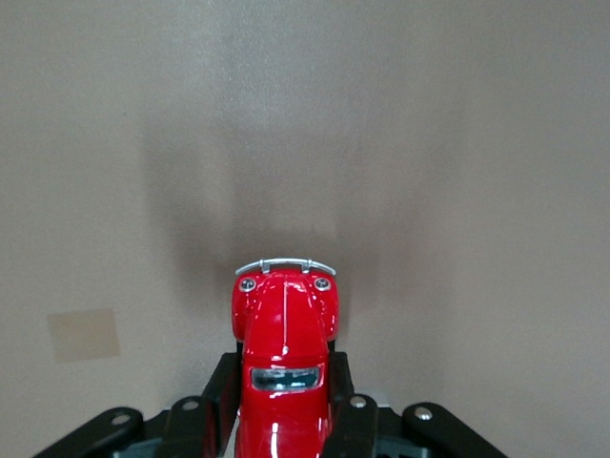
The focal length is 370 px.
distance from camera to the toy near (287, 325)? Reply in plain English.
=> Around 0.136 m.
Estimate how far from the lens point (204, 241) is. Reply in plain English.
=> 0.165 m.
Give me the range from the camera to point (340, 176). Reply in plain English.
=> Looks like 0.164 m.
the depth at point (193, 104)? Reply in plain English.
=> The camera is 0.159 m from point (193, 104).
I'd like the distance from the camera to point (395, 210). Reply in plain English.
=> Roughly 0.167 m from the viewpoint.
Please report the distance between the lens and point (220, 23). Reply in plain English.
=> Close to 0.155 m.
